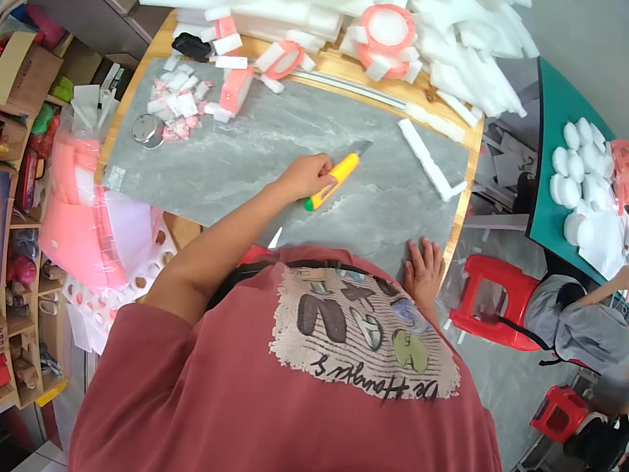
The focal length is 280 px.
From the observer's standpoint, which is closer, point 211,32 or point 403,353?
point 403,353

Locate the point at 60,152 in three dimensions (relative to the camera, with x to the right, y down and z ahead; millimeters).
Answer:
(-925, -311, 676)

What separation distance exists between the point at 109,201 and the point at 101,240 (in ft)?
0.56

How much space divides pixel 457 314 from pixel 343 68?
4.059 ft

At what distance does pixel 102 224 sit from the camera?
80.9 cm

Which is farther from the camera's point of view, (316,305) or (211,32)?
(211,32)

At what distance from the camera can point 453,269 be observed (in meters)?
1.36

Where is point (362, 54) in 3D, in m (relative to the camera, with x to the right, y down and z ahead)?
(0.105, -0.358, 0.466)

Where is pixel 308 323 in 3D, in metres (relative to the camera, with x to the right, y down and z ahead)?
(-0.003, 0.063, 0.195)

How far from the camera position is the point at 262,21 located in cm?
45.4

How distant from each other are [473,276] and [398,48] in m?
1.17

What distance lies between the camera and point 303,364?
16.9 centimetres

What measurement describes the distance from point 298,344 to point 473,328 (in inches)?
50.58

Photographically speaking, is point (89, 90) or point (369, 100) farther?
point (89, 90)

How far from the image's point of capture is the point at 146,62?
0.52 meters

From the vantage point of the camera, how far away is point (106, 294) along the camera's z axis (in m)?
0.96

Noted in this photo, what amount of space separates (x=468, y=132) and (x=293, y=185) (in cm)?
45.1

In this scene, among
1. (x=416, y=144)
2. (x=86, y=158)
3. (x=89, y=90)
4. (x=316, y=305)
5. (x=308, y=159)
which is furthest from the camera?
(x=89, y=90)

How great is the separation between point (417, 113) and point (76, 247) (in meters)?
1.27

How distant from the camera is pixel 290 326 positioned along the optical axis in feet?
0.62

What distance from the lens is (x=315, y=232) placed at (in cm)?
55.2

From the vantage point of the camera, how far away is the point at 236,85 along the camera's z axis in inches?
17.06

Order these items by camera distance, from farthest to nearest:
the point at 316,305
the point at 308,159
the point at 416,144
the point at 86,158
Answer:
the point at 86,158 > the point at 416,144 > the point at 308,159 > the point at 316,305
